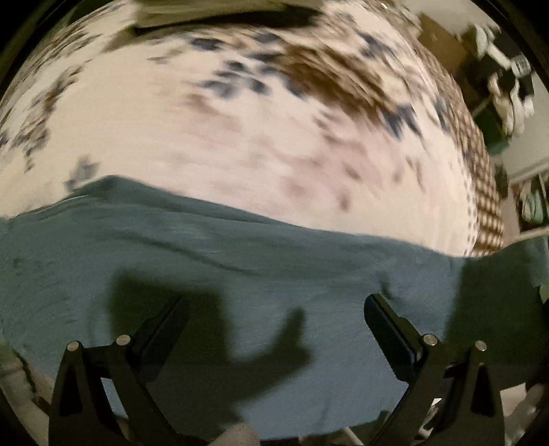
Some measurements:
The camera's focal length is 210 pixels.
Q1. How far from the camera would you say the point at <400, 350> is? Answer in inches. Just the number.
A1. 2.5

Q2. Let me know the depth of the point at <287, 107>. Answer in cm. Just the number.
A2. 19.0

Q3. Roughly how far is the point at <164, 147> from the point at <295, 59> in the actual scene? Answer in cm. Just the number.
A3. 19.1

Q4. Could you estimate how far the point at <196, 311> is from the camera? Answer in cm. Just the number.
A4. 14.9

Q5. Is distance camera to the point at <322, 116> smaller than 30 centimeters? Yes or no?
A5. Yes.

